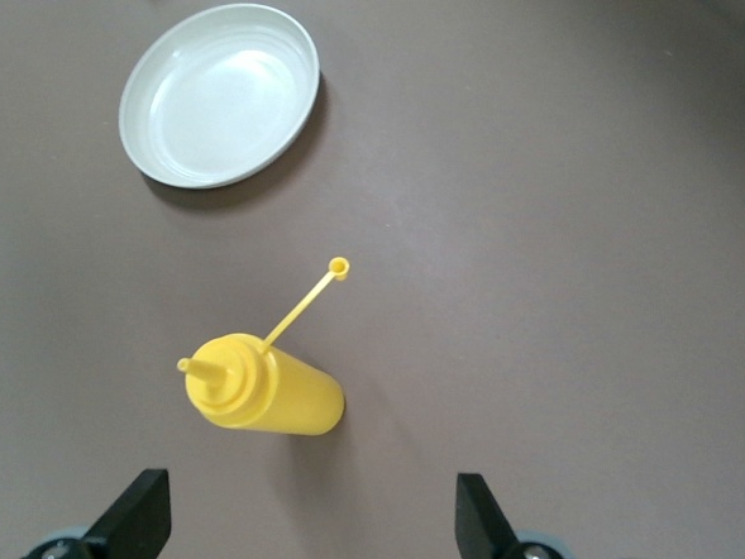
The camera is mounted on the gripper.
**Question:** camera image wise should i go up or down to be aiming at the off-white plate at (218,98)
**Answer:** up

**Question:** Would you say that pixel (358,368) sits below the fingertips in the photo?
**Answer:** no

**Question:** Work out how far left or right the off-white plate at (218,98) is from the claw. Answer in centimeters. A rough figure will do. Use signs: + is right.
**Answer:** -11

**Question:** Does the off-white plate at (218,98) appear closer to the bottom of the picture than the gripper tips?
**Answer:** no

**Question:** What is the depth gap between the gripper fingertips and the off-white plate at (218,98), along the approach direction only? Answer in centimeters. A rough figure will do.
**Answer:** 33

